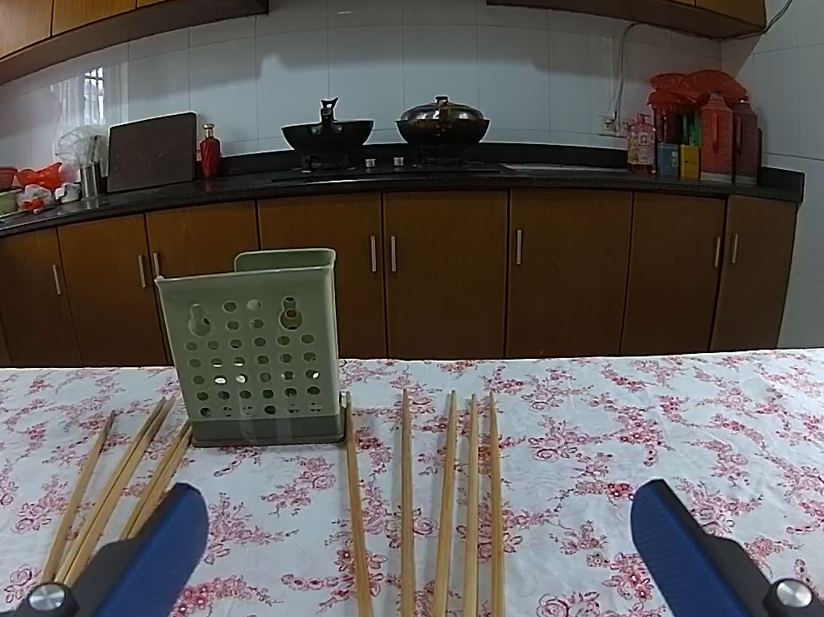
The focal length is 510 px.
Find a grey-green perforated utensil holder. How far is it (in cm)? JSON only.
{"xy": [254, 331], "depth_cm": 35.8}
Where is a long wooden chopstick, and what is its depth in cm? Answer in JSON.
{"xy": [448, 459], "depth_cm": 37.2}
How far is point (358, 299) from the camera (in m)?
1.565
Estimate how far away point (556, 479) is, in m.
0.353
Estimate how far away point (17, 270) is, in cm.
141.8
